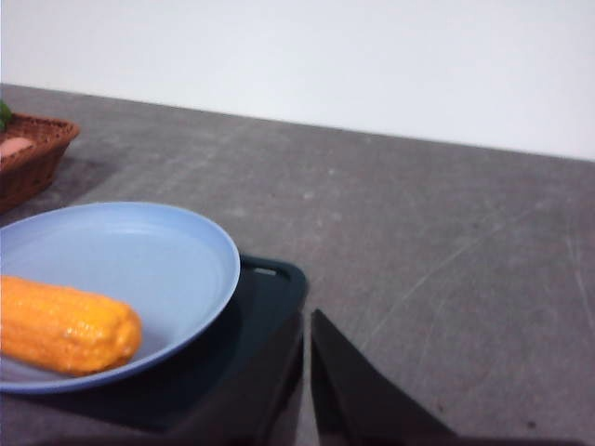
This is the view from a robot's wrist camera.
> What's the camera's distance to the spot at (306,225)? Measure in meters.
0.426 m
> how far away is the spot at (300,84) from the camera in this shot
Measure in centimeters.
67.9 cm
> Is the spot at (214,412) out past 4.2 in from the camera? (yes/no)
No
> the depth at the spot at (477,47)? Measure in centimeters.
60.3 cm
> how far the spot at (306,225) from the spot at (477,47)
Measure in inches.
15.5 in
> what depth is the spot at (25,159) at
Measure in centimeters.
38.5 cm
